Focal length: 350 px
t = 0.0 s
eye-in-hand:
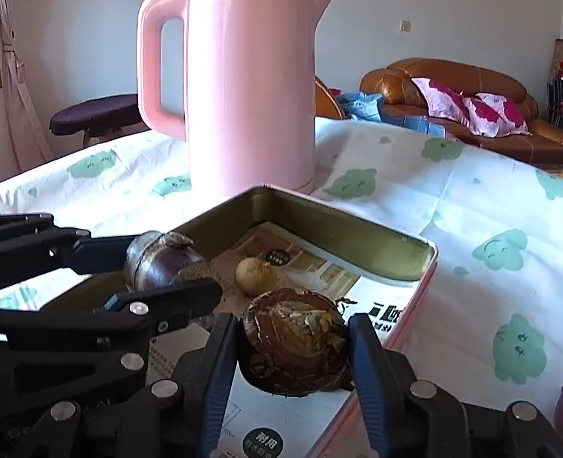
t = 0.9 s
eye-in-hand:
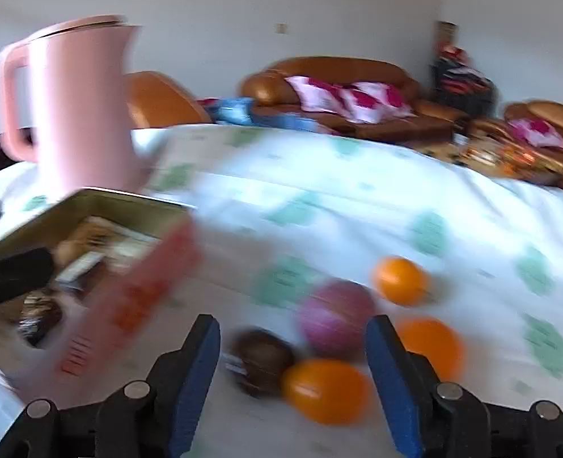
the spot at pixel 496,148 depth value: 180.6 centimeters
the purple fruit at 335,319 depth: 18.2 centimeters
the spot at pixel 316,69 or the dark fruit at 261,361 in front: the dark fruit at 261,361
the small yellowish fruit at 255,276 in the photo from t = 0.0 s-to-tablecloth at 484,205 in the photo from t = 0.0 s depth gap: 9.0 centimeters
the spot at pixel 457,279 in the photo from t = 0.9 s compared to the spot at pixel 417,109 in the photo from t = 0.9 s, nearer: the spot at pixel 457,279 in the photo from t = 0.9 s
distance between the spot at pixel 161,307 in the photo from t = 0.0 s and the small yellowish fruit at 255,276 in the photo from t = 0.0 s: 9.8 centimeters
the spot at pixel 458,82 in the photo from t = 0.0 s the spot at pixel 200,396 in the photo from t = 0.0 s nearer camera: the spot at pixel 200,396 in the photo from t = 0.0 s
